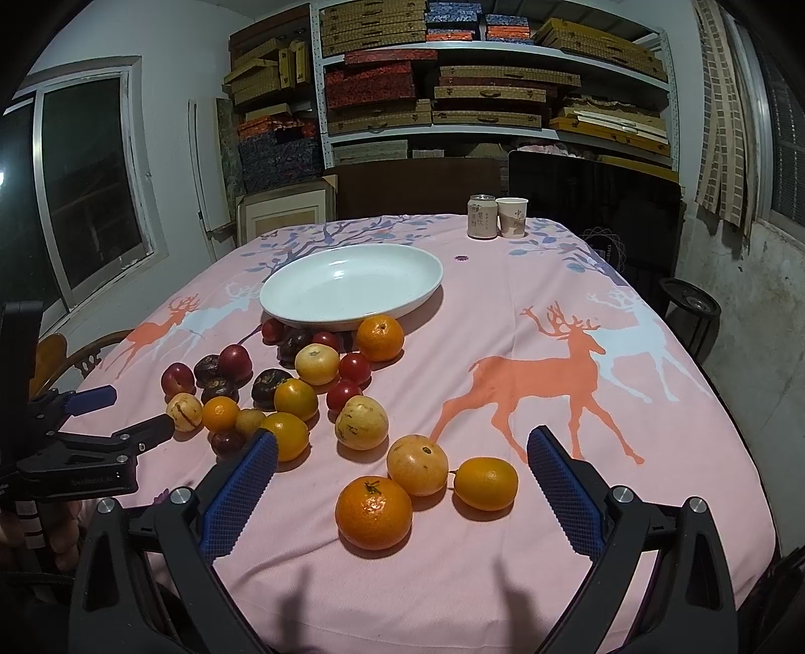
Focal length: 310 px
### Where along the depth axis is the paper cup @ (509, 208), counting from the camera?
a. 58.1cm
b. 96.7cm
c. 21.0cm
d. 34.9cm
a.

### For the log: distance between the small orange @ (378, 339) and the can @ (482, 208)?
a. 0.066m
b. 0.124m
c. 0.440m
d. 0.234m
c.

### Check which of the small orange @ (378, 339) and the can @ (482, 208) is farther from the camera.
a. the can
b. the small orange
a.

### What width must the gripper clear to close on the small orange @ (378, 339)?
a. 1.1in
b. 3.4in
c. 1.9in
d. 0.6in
c.

